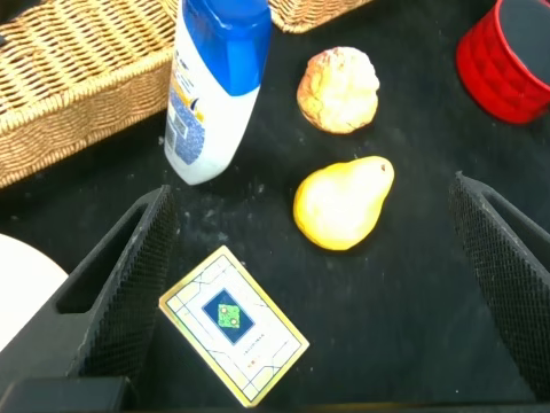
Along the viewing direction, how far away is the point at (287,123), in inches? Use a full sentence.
Seen from the camera, the point at (287,123) lies at a depth of 13.7in.

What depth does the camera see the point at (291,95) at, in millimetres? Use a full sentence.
The estimated depth of the point at (291,95) from the camera is 361mm.

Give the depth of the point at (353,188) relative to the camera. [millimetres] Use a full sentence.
The point at (353,188) has a depth from the camera of 271mm.

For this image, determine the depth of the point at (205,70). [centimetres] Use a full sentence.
The point at (205,70) sits 18.0cm from the camera.

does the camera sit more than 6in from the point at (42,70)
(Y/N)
Y

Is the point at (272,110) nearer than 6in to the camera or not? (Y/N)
N

